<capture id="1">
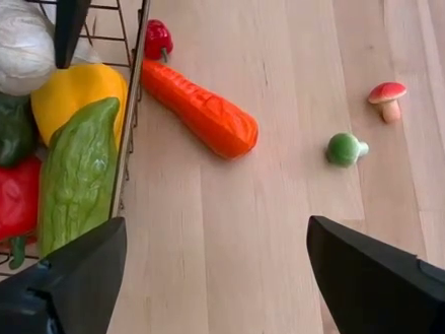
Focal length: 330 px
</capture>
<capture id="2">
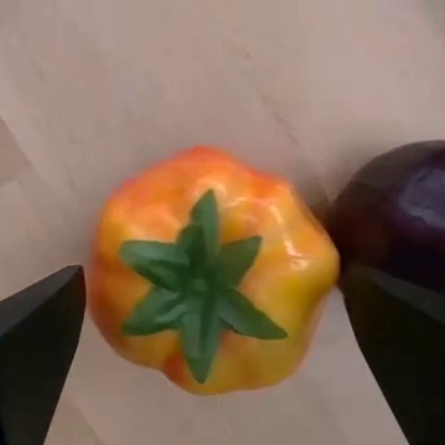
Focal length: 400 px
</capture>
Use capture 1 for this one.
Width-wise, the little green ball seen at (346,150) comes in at 1 inch.
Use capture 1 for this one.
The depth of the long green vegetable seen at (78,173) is 8 inches.
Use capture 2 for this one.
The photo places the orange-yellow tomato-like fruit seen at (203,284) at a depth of 4 inches.
